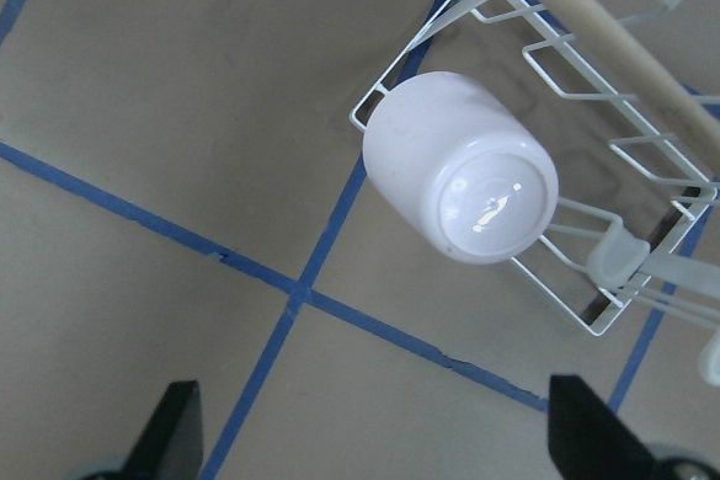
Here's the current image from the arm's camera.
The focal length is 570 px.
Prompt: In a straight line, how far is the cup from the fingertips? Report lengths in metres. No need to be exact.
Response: Roughly 0.09 m

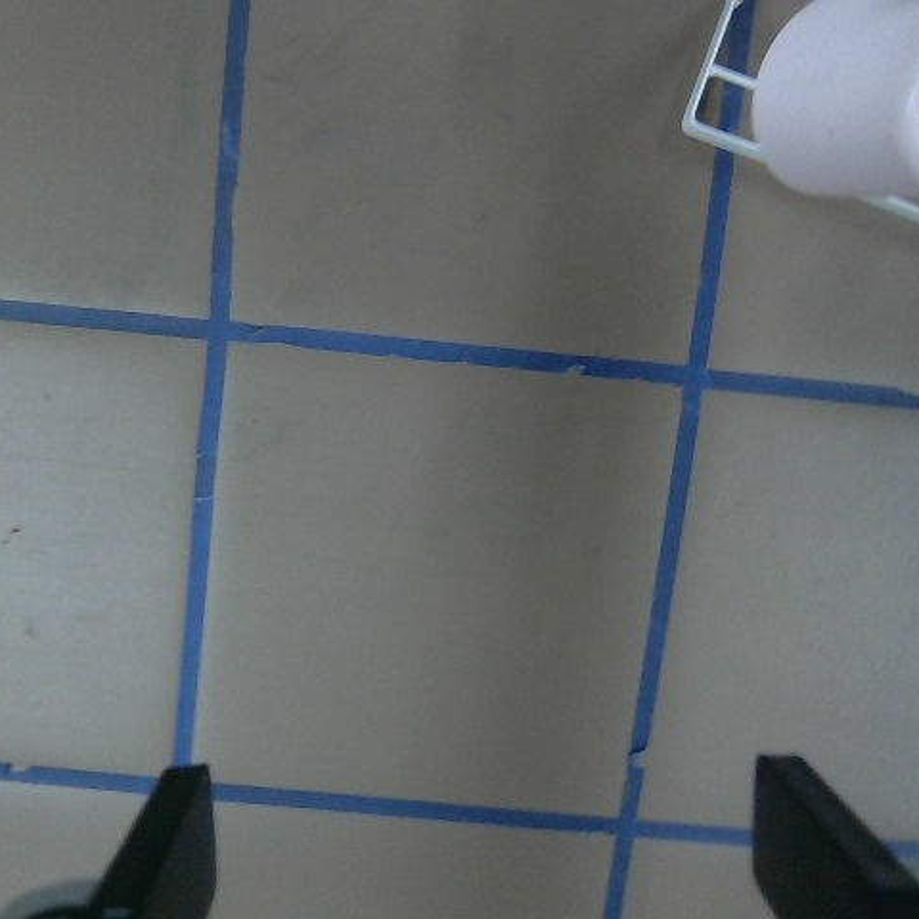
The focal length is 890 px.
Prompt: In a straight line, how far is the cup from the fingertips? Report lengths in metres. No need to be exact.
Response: Roughly 0.25 m

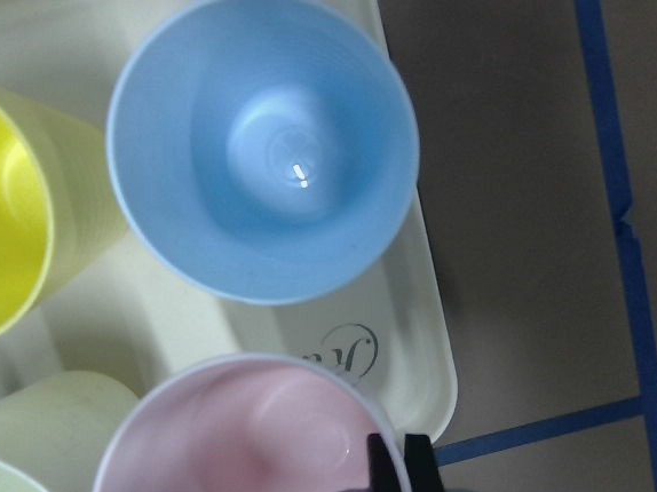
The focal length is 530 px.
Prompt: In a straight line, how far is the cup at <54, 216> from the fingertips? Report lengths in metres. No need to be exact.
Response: Roughly 0.12 m

